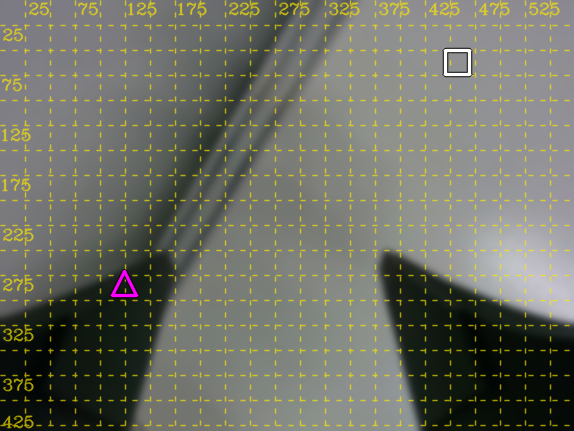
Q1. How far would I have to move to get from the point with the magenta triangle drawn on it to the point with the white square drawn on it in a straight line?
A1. 257 mm

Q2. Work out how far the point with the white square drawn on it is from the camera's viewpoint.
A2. 249 mm

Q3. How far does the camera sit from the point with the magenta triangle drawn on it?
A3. 107 mm

